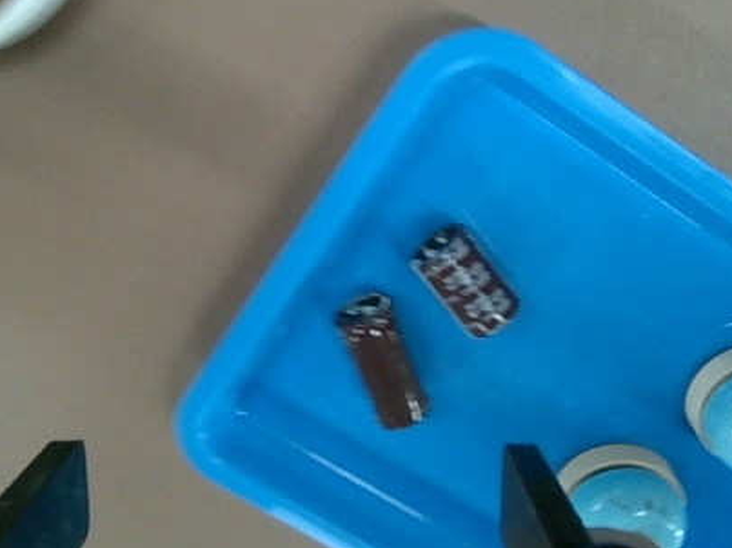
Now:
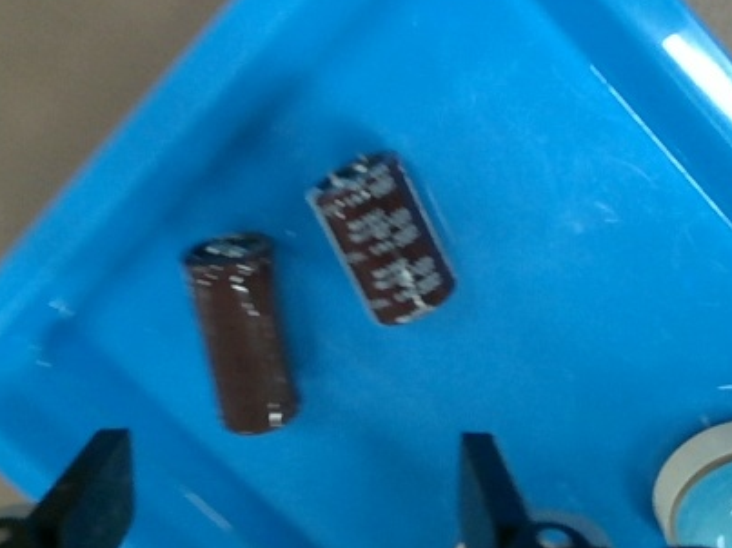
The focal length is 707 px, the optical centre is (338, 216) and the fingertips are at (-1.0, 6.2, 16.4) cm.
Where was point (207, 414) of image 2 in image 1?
[368, 421]
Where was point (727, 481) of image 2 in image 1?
out of view
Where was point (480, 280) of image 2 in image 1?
[536, 294]
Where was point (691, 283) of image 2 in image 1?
[679, 267]
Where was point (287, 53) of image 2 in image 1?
[382, 182]
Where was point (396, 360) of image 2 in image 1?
[491, 358]
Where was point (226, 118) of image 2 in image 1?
[350, 229]
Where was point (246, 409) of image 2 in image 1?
[394, 412]
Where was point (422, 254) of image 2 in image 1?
[495, 288]
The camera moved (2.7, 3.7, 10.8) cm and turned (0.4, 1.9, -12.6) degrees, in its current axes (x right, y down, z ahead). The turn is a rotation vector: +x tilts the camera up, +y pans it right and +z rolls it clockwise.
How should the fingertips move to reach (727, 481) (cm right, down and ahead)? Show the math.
Same point in image 1: out of view, so can't triangulate
Depth by eye ≈ 22.2 cm
Right of the camera ≈ 12.4 cm
Down from the camera ≈ 8.5 cm
From the fingertips = (right, down, depth) − fingertips = (12.4, 8.5, 22.2) − (-1.0, 6.2, 16.4) = (13.4, 2.3, 5.8) cm
Between the fingers? no
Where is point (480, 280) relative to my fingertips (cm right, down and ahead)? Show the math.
Same point in image 1: (536, 294)
Lens distortion: small
Without the rotation = (536, 294) rotated by (-0.4, -1.9, 12.6) degrees = (489, 337)
Disparity in y = 337 − 280 = 57 px
Pixels from centre = 337 − 216 = 121 px
Depth = (focal length × move down − pixels from centre × move ahead) ÷ disparity = (707 × 3.7 − 121 × 10.8) ÷ 57 = (2615.9 − 1306.8) ÷ 57 = 1309.1 ÷ 57 = 23.0 cm
Right of the camera = (x − centre x) × depth ÷ focal length = (480 − 338) × 23.0 ÷ 707 = 4.6 cm
Down from the camera = (y − centre y) × depth ÷ focal length = (280 − 216) × 23.0 ÷ 707 = 2.1 cm
From the fingertips = (right, down, depth) − fingertips = (4.6, 2.1, 23.0) − (-1.0, 6.2, 16.4) = (5.6, -4.1, 6.6) cm
Between the fingers? no
